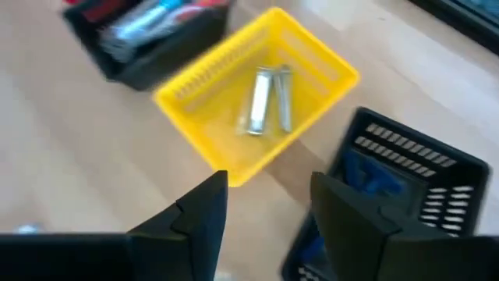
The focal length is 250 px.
With a tolerance of 3cm, is the gripper pointed at the yellow basket at [201, 98]?
Answer: No
With a tolerance of 5cm, is the gripper pointed at the black basket at [164, 55]?
Answer: No
If the hand keeps moving straight where it points, how far until the fingertips are level with the yellow basket at [201, 98]? No need to be exact.
Answer: About 17cm
The black basket at [164, 55]: how far in front of the fingers, along the direction the hand points? No need to be exact.
Answer: About 18cm
